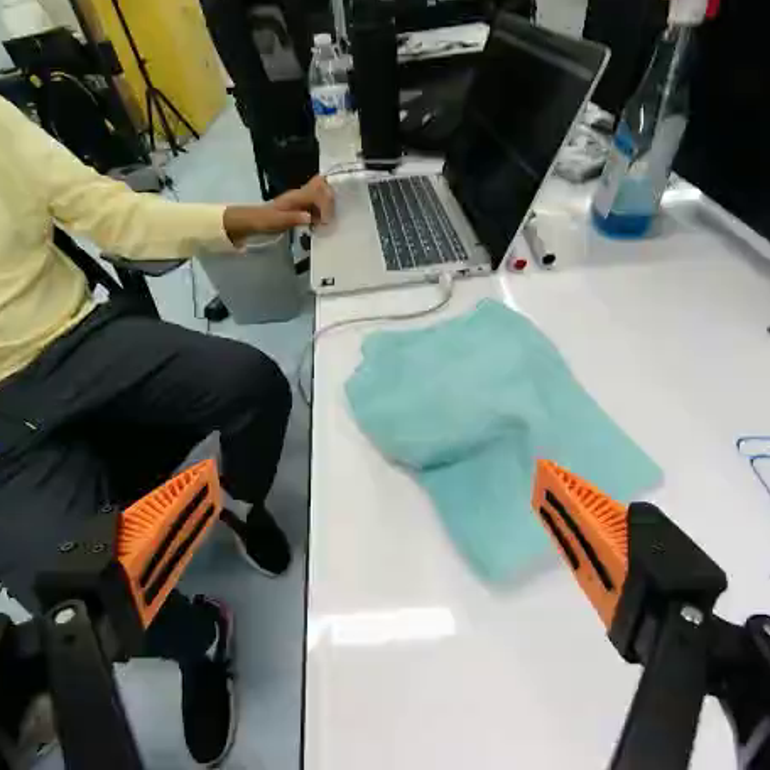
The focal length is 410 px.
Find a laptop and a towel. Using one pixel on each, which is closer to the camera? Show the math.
Laptop: pixel (401, 228), depth ≈ 56.6 cm
Towel: pixel (468, 397), depth ≈ 33.3 cm
Comparison: 33.3 < 56.6
Answer: towel
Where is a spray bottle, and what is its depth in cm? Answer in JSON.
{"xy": [652, 120], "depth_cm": 44.1}
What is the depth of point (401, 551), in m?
0.282
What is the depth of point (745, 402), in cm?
33.6
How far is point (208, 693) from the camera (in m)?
0.808
